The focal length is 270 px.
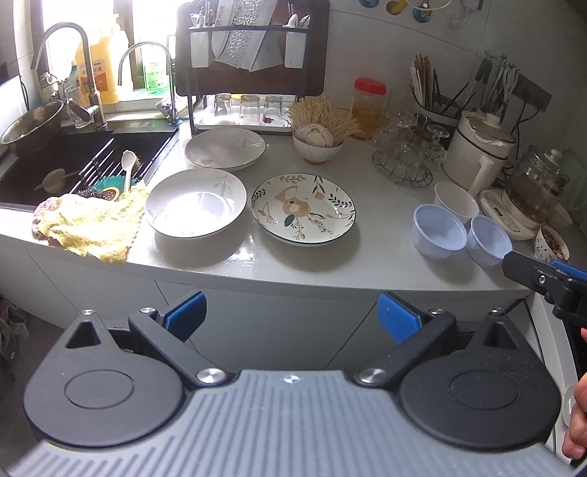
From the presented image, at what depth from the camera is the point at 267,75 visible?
0.614 meters

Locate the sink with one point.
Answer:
(73,161)

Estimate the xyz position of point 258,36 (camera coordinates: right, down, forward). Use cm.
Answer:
(-7.9, -43.8, 50.6)

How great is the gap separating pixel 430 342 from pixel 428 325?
0.013 metres

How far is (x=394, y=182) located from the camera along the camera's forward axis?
0.615 m

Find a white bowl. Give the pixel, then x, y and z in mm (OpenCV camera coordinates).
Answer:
[456, 201], at (387, -69, 569)

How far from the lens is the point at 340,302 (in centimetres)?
47.2

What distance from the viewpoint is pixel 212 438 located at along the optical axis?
0.038 metres

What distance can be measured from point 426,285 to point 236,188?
0.380 meters

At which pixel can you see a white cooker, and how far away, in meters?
(477, 150), 0.563 meters

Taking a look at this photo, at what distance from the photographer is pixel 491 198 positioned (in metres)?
0.576

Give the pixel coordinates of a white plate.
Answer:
[196,202]

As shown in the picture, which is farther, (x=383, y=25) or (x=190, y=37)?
(x=383, y=25)

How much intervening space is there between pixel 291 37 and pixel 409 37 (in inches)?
14.43

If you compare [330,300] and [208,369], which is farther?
[330,300]

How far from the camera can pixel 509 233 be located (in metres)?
0.502

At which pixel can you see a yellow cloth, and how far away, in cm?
[92, 224], 42.5 cm

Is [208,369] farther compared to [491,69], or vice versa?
[491,69]

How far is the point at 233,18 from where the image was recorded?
18.32 inches

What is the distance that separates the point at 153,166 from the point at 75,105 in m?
0.419

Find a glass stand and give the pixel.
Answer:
(407, 154)

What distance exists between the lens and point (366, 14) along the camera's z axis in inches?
21.99

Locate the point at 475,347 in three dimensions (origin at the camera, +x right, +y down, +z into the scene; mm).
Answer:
(55, 35, 64)
